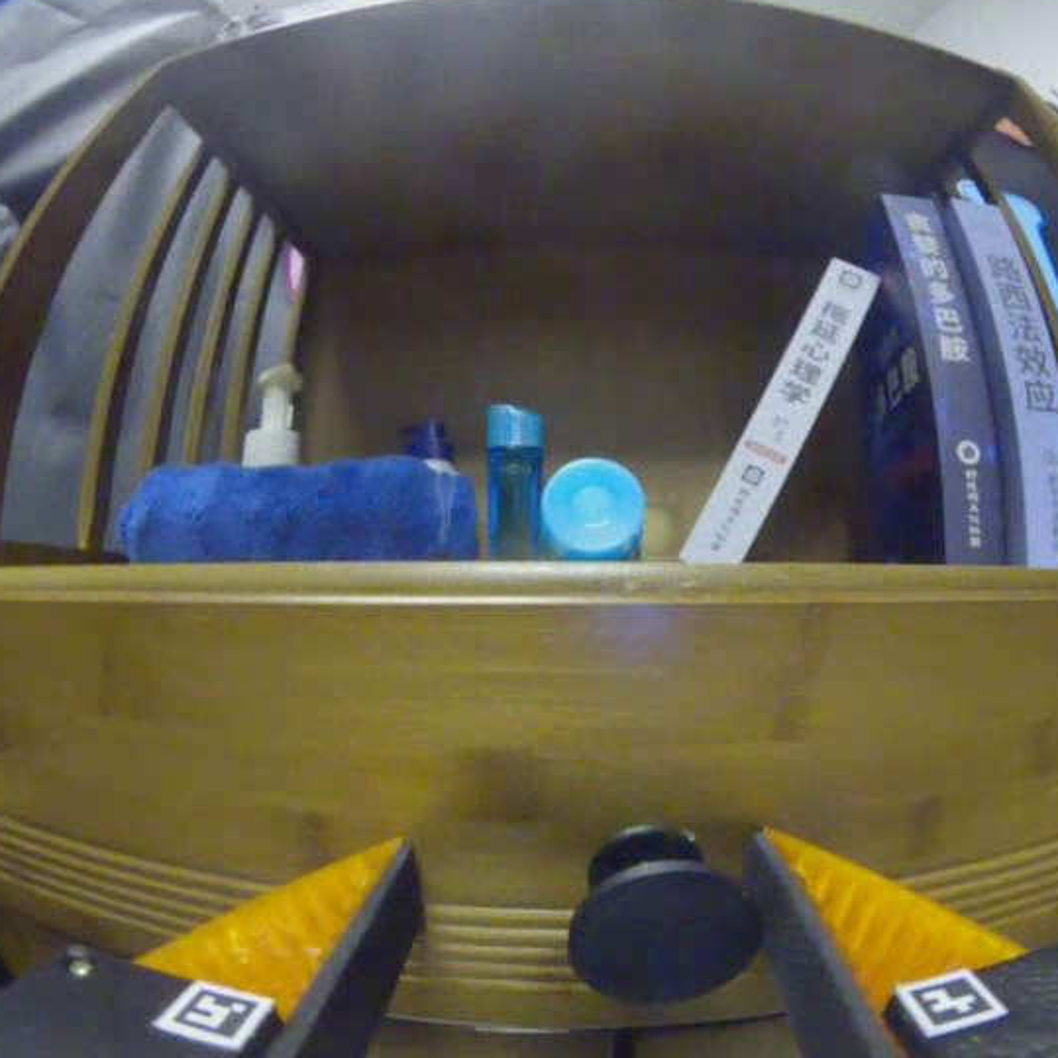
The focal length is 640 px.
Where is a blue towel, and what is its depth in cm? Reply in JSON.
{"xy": [356, 511], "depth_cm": 27.9}
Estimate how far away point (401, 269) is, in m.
0.52
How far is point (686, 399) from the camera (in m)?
0.54
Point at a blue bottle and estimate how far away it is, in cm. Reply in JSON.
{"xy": [513, 426], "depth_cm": 43.8}
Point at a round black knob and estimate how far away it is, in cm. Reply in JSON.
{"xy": [660, 923], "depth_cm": 12.0}
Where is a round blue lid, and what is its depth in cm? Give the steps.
Position in the image: (591, 495)
Endpoints: (542, 509), (644, 509)
Size in the image = 644 - 542 = 102 px
Real size ~ 3.1 cm
Distance from the camera = focal length * real size / size in the image = 640 * 3.1 / 102 = 19.5 cm
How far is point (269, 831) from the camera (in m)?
0.15
